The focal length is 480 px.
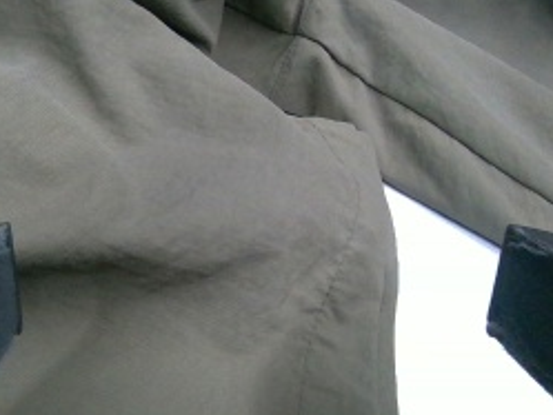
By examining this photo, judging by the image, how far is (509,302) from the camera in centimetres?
8.9

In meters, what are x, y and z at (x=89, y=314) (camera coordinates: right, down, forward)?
(-0.050, 0.029, 0.124)

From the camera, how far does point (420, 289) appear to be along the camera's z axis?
179 mm

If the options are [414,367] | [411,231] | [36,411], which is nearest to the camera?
[36,411]

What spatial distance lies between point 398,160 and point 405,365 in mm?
87

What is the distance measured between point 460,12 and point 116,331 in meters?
0.275

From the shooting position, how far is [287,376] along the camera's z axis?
13.0 cm

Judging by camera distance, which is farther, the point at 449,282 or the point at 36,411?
the point at 449,282

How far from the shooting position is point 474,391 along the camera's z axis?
0.530ft

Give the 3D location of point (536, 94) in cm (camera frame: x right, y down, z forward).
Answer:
(12.3, -5.4, 24.9)

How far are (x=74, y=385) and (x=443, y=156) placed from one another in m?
0.167

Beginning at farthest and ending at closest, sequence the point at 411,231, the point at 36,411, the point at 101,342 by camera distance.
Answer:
1. the point at 411,231
2. the point at 101,342
3. the point at 36,411

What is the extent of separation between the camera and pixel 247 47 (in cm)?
21.8

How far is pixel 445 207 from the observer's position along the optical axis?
0.204 meters

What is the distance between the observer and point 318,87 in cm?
21.5

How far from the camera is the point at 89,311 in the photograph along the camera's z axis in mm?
124

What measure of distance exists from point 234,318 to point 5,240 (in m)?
0.073

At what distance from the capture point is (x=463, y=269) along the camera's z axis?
0.190 m

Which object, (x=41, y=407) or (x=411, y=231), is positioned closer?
(x=41, y=407)

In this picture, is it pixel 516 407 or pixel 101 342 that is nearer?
pixel 101 342

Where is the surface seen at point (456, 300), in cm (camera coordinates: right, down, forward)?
(6.3, 3.3, 18.1)

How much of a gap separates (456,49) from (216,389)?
20.1cm
